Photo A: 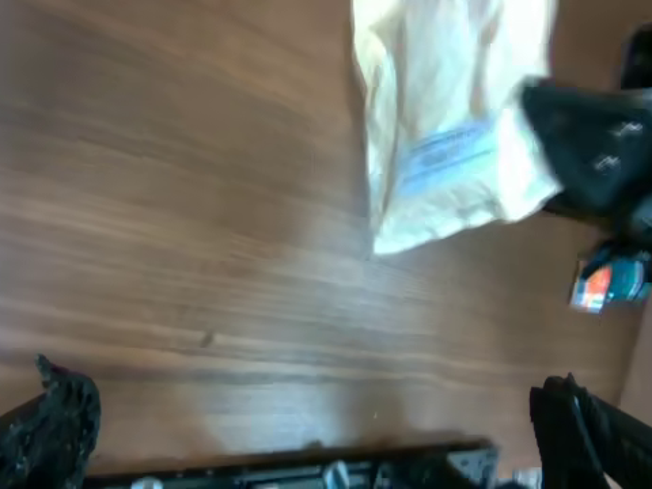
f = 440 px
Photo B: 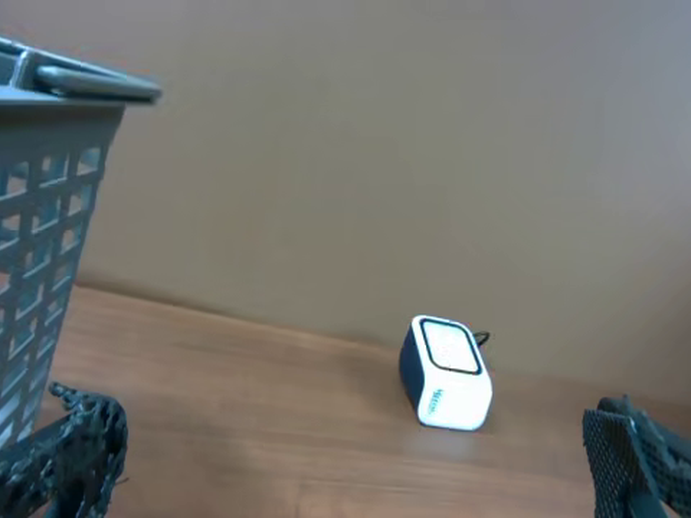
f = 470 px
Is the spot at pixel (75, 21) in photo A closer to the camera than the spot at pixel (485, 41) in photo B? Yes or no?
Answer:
Yes
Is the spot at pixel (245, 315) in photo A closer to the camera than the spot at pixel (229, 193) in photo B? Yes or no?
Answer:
Yes
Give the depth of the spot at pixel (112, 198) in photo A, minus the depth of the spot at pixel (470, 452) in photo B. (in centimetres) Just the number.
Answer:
-16.1
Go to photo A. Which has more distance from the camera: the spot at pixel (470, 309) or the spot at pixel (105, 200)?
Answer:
spot at pixel (470, 309)
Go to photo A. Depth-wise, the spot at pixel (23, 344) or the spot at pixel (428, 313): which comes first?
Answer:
spot at pixel (23, 344)
